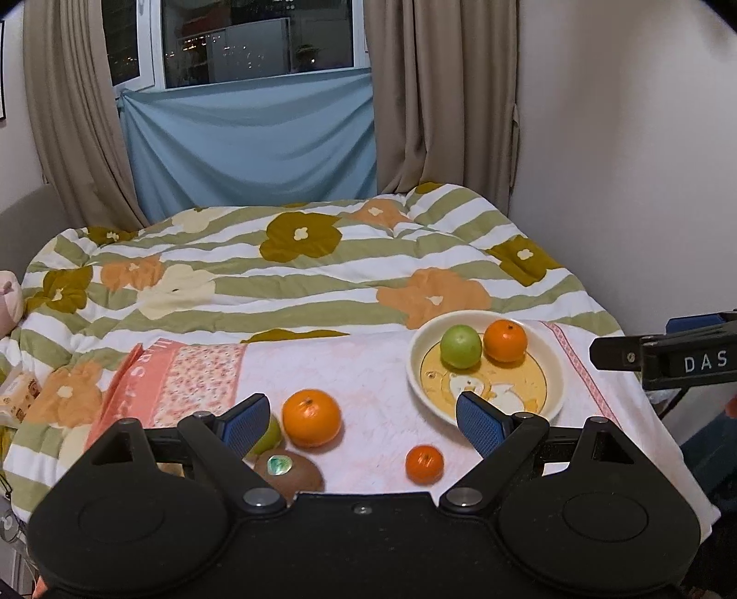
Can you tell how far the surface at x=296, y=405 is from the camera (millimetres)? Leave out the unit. 324
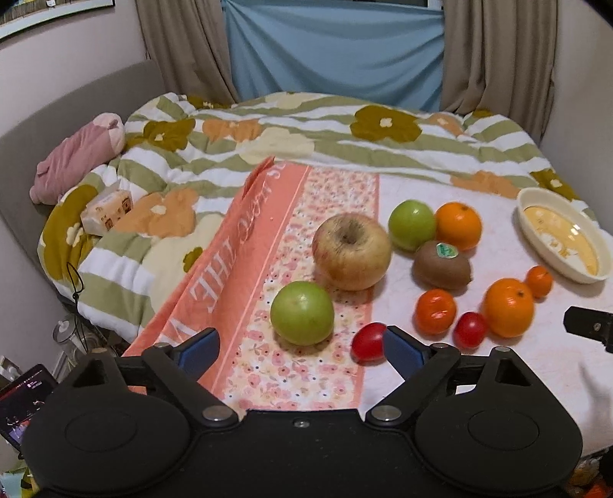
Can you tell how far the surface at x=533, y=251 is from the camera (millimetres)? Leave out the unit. 293
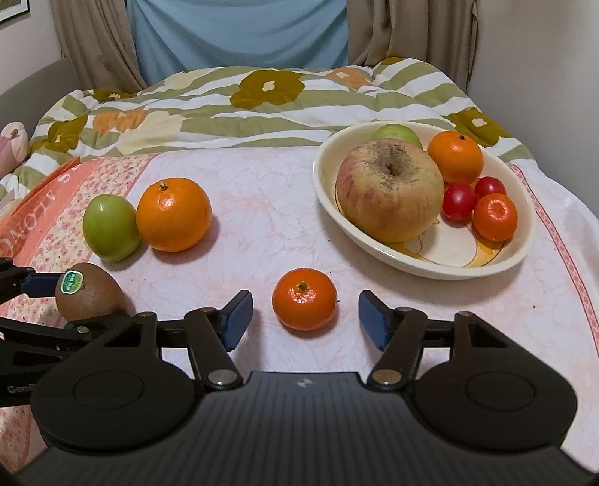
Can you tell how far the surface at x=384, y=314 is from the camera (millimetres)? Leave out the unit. 100
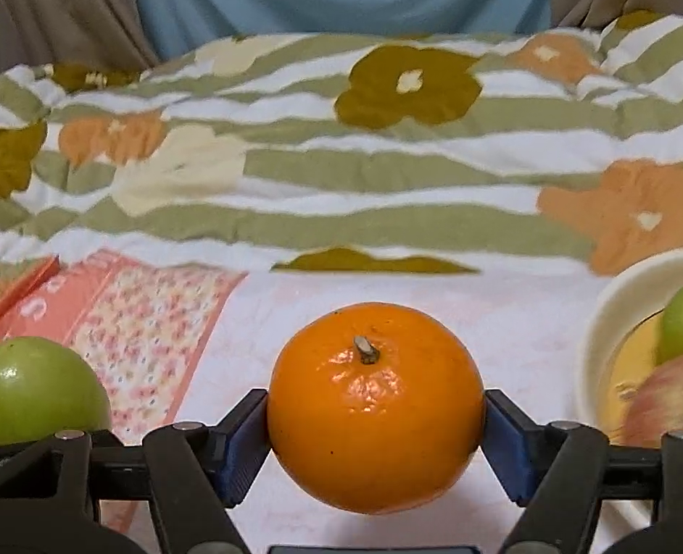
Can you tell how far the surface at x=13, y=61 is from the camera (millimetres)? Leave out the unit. 1282
